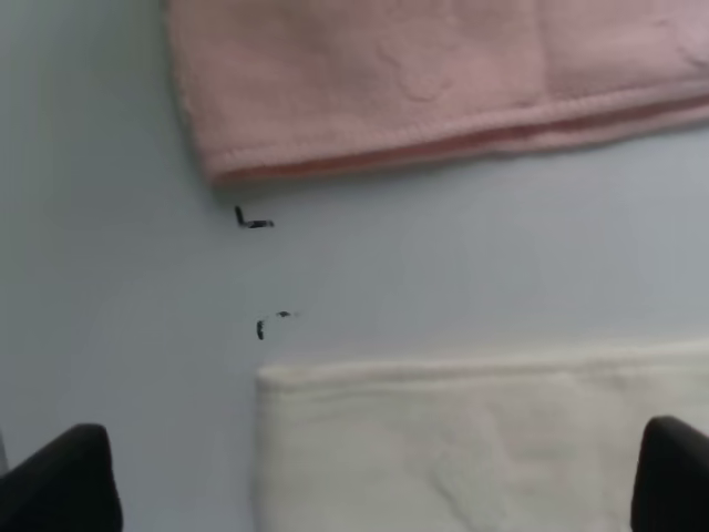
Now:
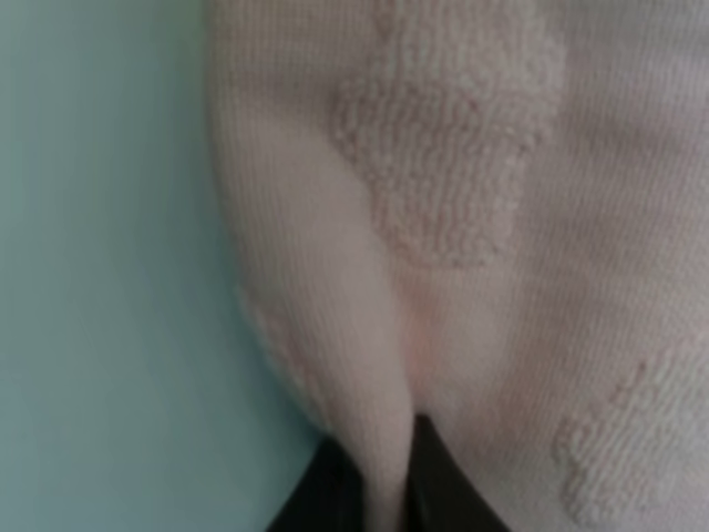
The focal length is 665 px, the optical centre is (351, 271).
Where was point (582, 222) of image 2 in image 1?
out of view
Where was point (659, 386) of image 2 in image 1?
[360, 42]
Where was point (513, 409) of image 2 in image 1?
[303, 78]
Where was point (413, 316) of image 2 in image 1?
[248, 41]
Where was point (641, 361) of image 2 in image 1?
[349, 32]
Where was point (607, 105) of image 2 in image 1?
out of view
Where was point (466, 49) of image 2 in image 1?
out of view
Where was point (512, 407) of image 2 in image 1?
[303, 77]
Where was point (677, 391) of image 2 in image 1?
[370, 44]
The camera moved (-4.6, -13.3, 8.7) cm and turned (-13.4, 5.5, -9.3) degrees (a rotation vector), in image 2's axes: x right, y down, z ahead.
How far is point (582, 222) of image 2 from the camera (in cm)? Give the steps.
Match in image 1: out of view, so can't triangulate
Depth: about 9.5 cm
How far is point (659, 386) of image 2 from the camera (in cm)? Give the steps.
Match in image 1: (360, 42)
Lens distortion: small
With the camera's turn undone = (360, 42) rotated by (13.4, -5.5, 9.3) degrees = (348, -151)
Disparity in y = -151 - 386 = -537 px
Pixels from centre = -151 - 271 = -422 px
Depth = (focal length * move down - pixels from centre * move ahead) / disparity = (665 * (-13.3) - (-422) * 8.7) / (-537) = (-8844.5 - (-3671.4)) / (-537) = -5173.1 / (-537) = 9.6 cm
